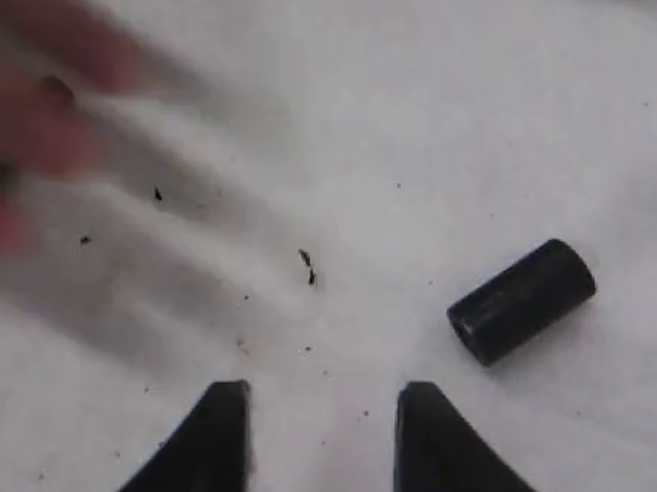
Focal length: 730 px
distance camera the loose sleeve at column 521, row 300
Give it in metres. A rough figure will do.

0.17 m

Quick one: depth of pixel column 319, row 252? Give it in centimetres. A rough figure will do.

19 cm

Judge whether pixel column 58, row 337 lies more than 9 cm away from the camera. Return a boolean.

True

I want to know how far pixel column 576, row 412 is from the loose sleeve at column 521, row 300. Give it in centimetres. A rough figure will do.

3 cm

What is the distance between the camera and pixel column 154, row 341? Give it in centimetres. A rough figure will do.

19 cm

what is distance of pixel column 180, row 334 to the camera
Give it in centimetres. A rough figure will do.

19 cm

